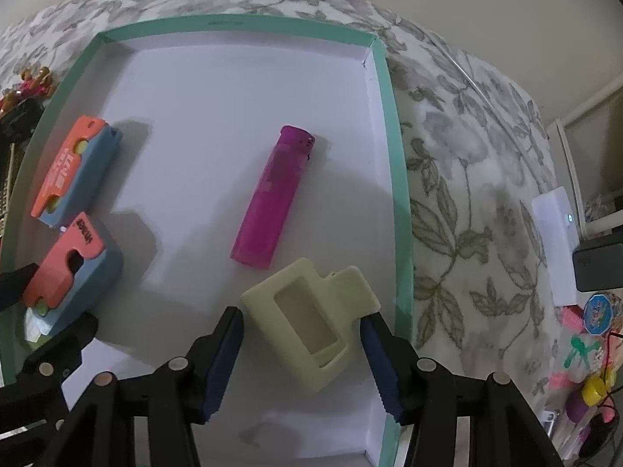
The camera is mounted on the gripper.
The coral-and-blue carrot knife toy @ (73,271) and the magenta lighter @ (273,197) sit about 111 mm from each other.
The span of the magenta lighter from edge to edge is 20 mm.
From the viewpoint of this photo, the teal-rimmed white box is 133 mm away.
